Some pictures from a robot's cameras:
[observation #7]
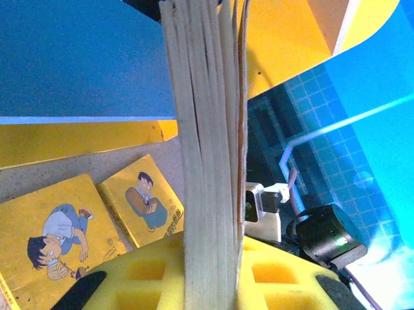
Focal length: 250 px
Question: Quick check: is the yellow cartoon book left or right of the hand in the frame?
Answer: left

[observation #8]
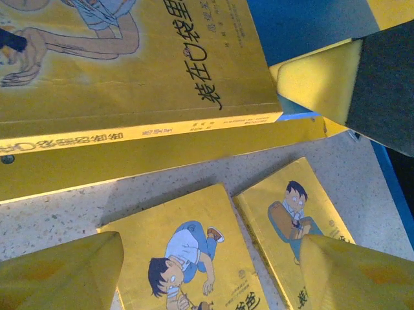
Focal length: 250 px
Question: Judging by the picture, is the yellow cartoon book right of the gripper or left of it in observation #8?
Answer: right

